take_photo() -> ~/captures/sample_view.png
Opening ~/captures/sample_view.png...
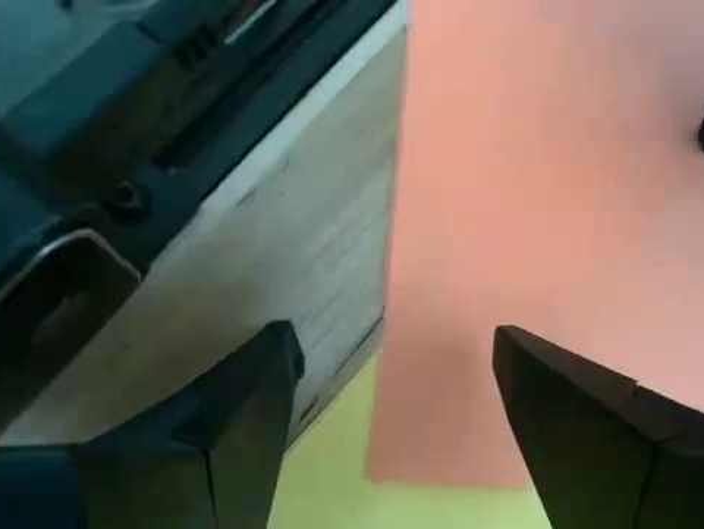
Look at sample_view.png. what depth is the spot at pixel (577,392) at Approximately 7.3 centimetres
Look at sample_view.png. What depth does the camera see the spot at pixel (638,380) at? Approximately 13.5 centimetres
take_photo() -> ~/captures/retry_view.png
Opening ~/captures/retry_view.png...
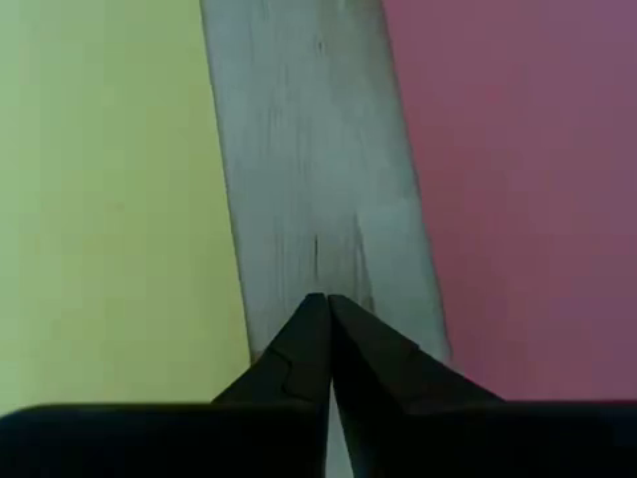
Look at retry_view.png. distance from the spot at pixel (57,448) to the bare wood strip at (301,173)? Approximately 8.9 centimetres
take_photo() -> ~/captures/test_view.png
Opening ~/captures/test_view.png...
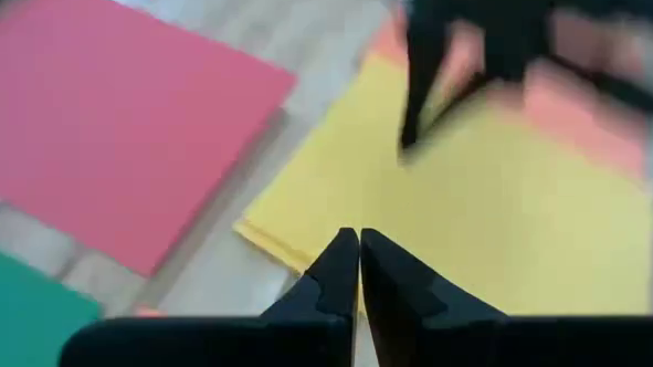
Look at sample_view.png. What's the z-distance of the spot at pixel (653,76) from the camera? Approximately 15.5 centimetres
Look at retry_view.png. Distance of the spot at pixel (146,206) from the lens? Approximately 11.5 centimetres
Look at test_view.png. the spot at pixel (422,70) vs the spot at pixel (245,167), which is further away The spot at pixel (245,167)
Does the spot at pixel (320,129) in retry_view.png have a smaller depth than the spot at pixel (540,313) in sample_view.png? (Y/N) Y
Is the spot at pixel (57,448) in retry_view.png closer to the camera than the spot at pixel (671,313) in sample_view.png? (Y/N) Y
